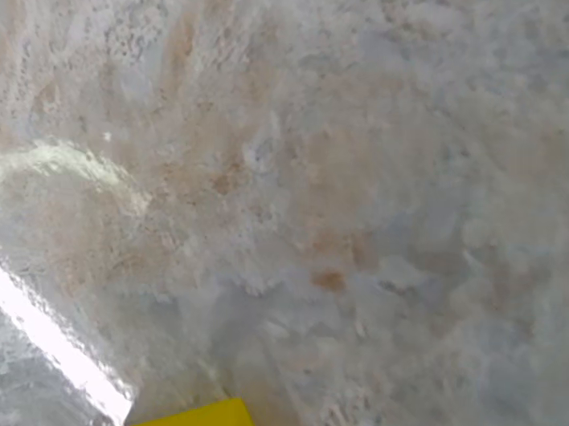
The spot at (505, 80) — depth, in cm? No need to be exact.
10cm
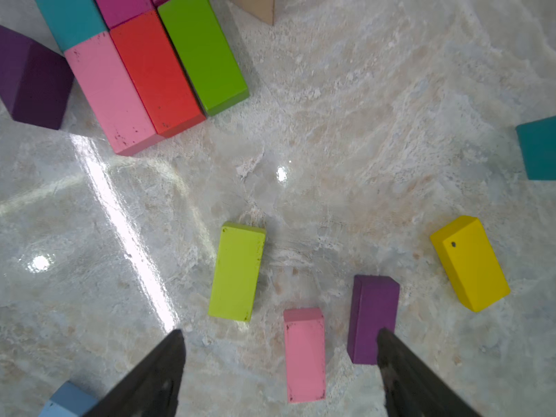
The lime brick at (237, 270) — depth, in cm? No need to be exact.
16cm
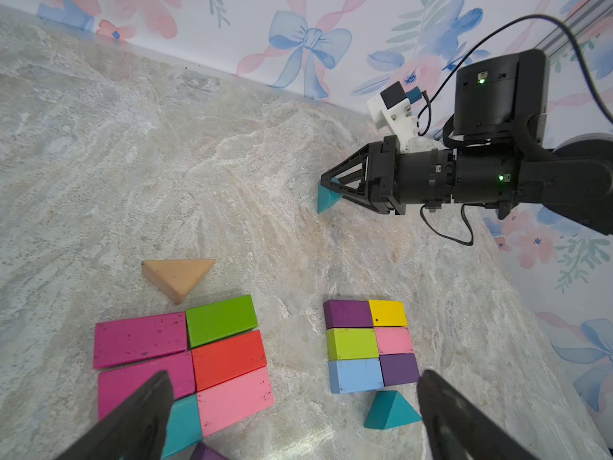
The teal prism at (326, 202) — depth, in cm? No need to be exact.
36cm
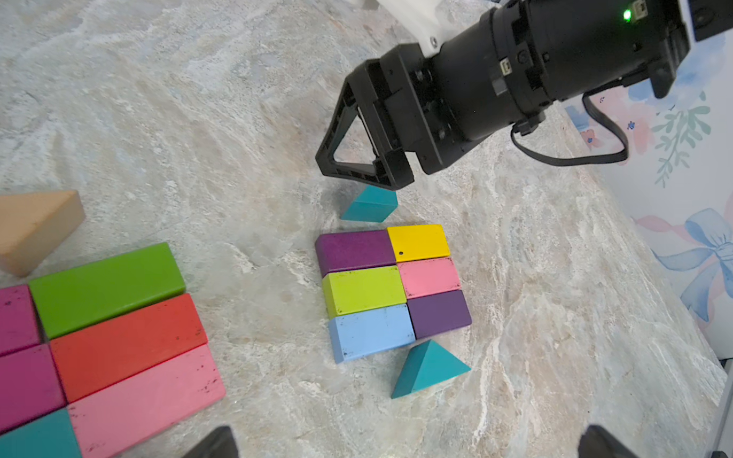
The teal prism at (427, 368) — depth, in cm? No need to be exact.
25cm
